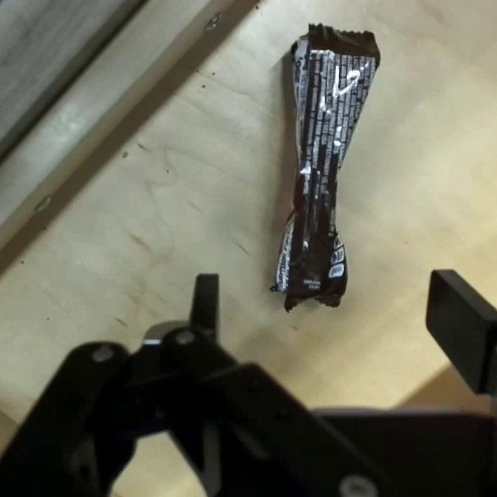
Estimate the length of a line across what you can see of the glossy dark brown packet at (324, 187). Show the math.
True size ≈ 11.8 cm
Edges: (315, 299), (338, 31)
Size in pixels = sqrt((338 - 315)^2 + (299 - 31)^2) = 269 px
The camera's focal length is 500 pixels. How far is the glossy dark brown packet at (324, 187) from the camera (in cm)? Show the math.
Depth = focal length * true size / size in pixels = 500 * 11.8 / 269 = 21.9 cm
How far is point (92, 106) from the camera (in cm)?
14.2
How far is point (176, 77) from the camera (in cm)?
22.7
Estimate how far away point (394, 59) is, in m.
0.229
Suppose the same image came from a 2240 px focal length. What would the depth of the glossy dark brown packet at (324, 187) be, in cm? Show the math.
Depth = focal length * true size / size in pixels = 2240 * 11.8 / 269 = 98.3 cm
